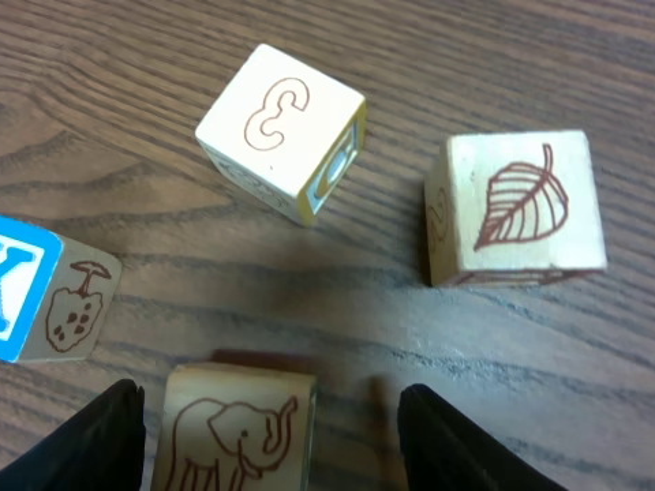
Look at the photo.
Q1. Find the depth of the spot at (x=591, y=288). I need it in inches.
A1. 4.8 in

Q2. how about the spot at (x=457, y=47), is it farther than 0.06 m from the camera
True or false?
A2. true

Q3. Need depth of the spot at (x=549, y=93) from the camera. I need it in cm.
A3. 13.4 cm

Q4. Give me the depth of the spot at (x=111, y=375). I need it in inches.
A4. 4.7 in

